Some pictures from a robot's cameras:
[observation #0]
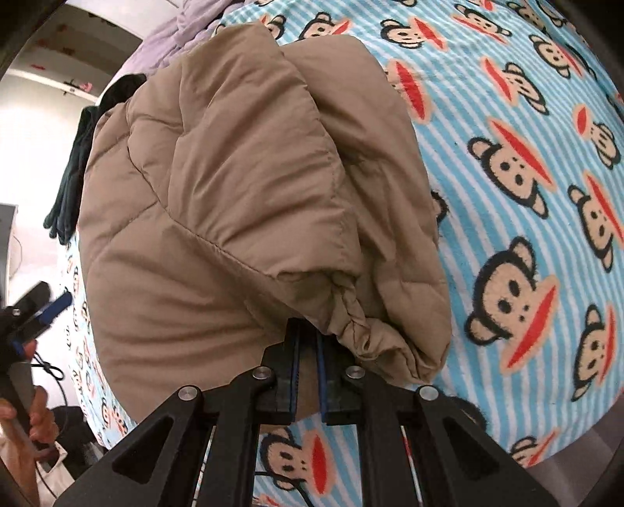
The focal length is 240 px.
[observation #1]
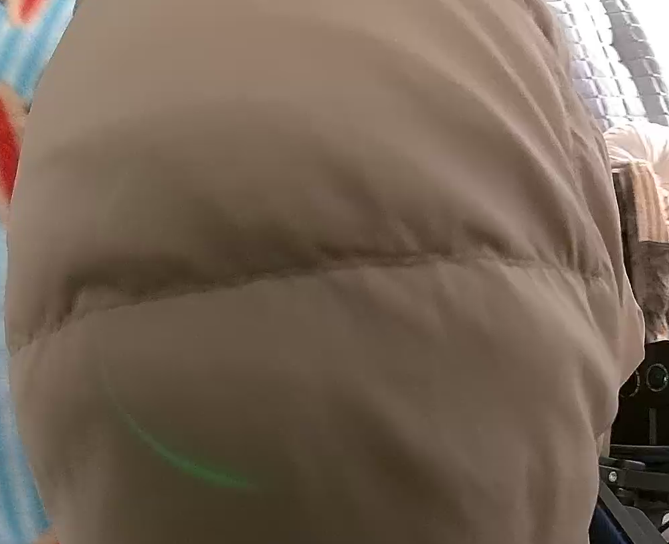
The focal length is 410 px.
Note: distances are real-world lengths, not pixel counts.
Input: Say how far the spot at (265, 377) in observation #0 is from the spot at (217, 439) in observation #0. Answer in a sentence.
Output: Between the spot at (265, 377) in observation #0 and the spot at (217, 439) in observation #0, the distance is 0.030 m.
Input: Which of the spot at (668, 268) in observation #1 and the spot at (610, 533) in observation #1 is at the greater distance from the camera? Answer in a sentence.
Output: Between the spot at (668, 268) in observation #1 and the spot at (610, 533) in observation #1, the one lying at greater depth is the spot at (668, 268) in observation #1.
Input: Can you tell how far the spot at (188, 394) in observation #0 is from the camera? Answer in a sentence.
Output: By my estimate, the spot at (188, 394) in observation #0 is 0.066 m from the camera.
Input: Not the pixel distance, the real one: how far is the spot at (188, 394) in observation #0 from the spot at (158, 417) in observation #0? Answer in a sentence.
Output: The estimated distance from the spot at (158, 417) in observation #0 to the spot at (188, 394) in observation #0 is 0.014 m.
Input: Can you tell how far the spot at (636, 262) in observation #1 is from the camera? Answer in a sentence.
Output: The spot at (636, 262) in observation #1 lies at roughly 0.600 m from the camera.
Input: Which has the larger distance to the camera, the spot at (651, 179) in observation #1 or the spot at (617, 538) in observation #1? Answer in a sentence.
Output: Of the two, the spot at (651, 179) in observation #1 and the spot at (617, 538) in observation #1, the farther is the spot at (651, 179) in observation #1.
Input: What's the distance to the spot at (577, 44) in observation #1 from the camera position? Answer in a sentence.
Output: The z-distance from the camera to the spot at (577, 44) in observation #1 is 0.982 m.
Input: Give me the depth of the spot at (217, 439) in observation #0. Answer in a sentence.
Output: The spot at (217, 439) in observation #0 appears at a camera distance of 0.049 m.
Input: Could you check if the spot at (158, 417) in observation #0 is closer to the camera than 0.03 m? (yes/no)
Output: no
